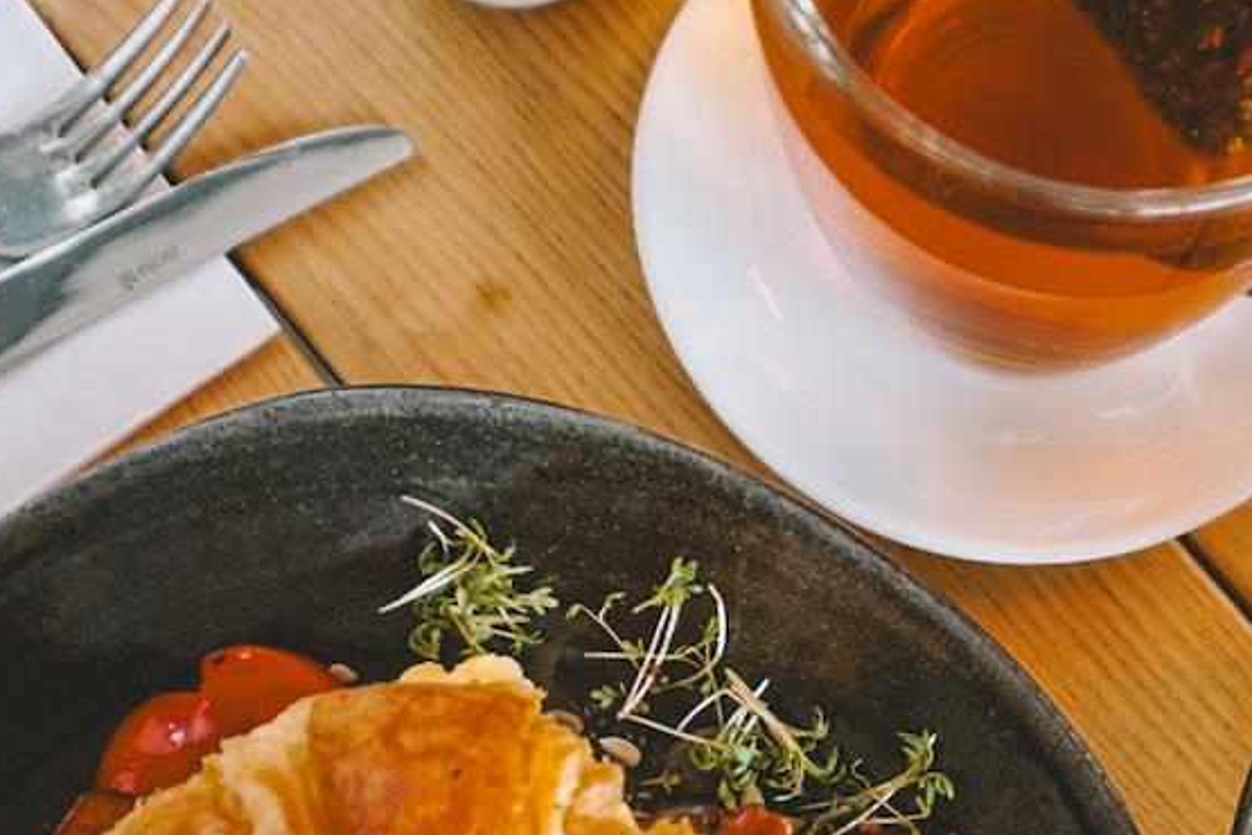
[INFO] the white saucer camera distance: 45.9 cm
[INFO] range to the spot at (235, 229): 46.9 cm
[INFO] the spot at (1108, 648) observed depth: 48.1 cm
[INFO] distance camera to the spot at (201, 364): 46.9 cm
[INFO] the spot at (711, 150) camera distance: 46.4 cm
